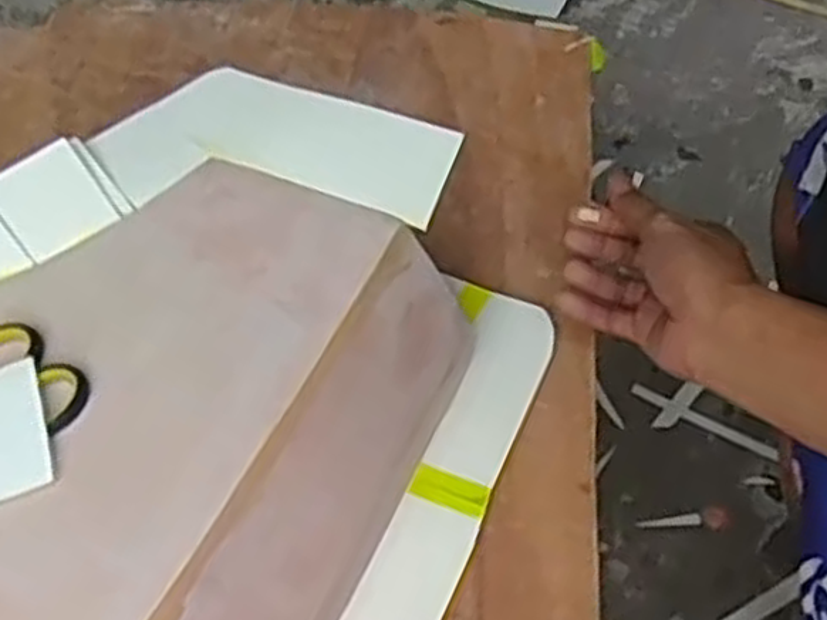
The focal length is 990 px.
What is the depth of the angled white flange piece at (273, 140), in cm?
50.6
